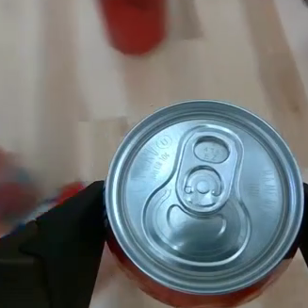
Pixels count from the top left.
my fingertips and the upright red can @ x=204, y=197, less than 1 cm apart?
no
